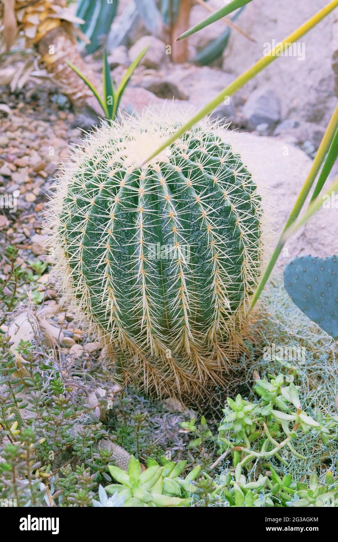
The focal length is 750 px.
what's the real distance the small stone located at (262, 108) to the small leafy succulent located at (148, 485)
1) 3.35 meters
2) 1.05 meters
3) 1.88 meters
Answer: 2
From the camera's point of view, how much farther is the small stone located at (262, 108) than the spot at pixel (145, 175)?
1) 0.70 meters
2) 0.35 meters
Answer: 1
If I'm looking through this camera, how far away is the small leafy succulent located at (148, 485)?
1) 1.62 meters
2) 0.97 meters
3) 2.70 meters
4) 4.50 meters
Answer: 2
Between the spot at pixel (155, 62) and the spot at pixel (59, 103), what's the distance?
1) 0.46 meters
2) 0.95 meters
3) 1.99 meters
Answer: 1
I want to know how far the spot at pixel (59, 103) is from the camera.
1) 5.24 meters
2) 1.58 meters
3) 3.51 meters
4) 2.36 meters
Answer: 2
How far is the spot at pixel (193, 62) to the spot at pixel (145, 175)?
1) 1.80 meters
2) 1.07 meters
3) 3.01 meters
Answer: 2
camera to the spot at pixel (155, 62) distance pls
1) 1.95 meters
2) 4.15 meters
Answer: 1
